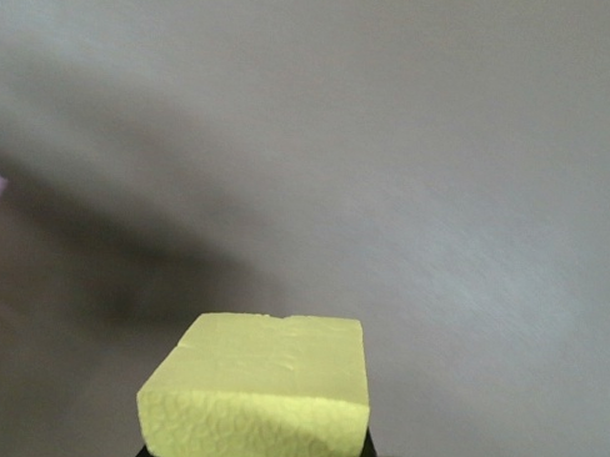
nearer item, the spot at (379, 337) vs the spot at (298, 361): the spot at (298, 361)
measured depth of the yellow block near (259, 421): 4.5 inches
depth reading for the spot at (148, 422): 4.6 inches
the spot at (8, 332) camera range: 11.8 inches
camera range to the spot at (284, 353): 5.5 inches
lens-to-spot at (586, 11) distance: 12.1 inches
